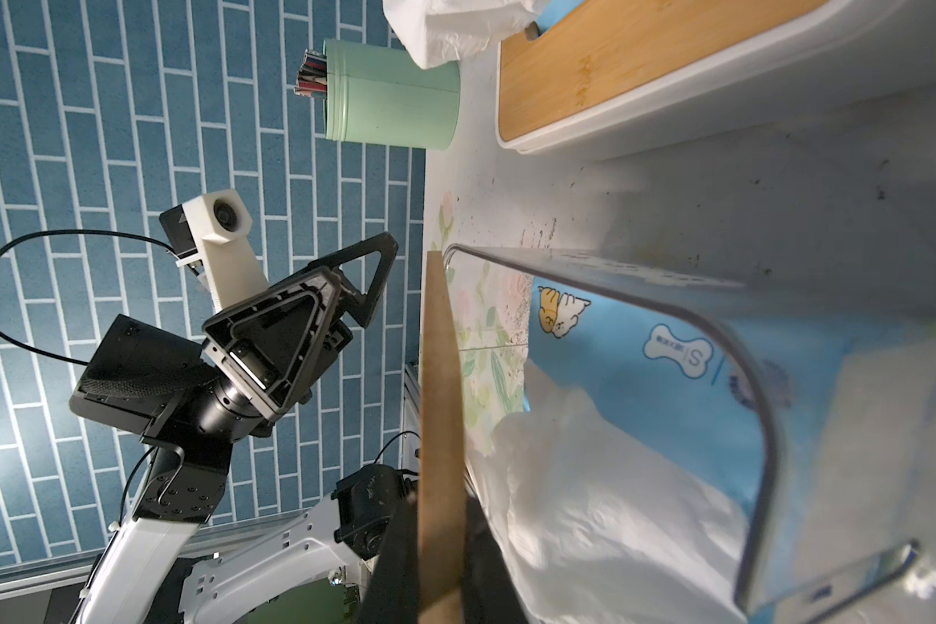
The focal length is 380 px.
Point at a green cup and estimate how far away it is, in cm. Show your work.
Position in the image: (390, 102)
Edge pixels: (328, 89), (458, 101)
Span in the image = sqrt((458 - 328)^2 + (101 - 89)^2) = 131 px
True span ≈ 15.3 cm
Distance from the camera = focal length * true span / span in the image = 380 * 15.3 / 131 = 44.4 cm
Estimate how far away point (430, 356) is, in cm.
9.1
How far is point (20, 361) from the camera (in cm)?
56.2
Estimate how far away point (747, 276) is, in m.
0.169
